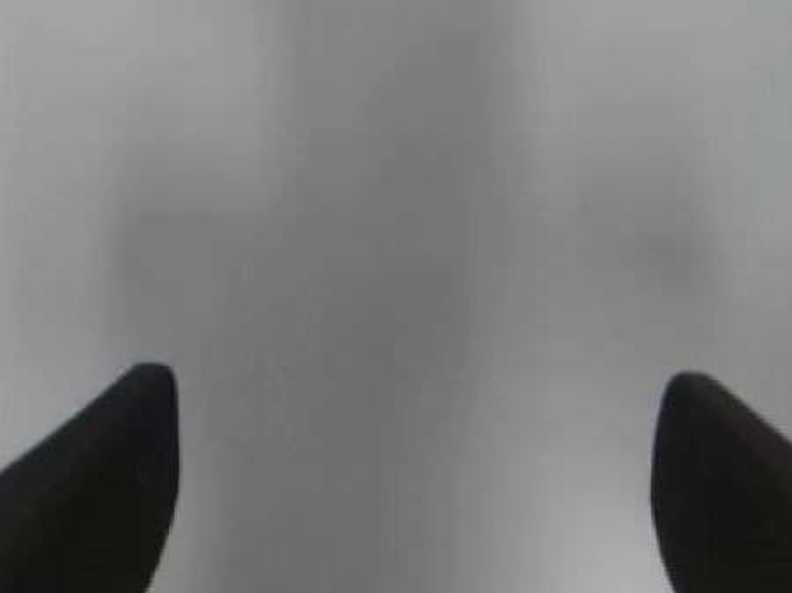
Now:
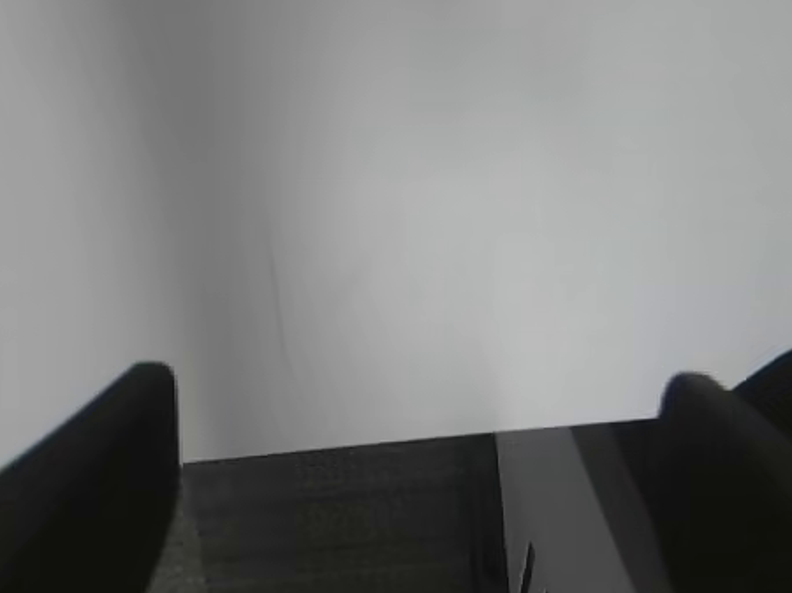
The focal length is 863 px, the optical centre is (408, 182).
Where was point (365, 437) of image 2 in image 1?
out of view
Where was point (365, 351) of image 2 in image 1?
out of view
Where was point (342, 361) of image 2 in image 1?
out of view
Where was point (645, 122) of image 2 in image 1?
out of view
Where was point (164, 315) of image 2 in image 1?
out of view
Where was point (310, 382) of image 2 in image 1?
out of view
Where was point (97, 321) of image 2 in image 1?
out of view
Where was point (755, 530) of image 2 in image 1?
on the gripper
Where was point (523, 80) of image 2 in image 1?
out of view
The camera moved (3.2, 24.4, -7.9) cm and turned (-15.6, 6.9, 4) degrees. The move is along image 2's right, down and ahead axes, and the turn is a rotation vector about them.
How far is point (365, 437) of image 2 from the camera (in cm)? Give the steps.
Match in image 1: out of view, so can't triangulate
Depth ≈ 30.2 cm
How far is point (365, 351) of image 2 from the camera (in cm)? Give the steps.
Match in image 1: out of view, so can't triangulate
Depth ≈ 29.8 cm
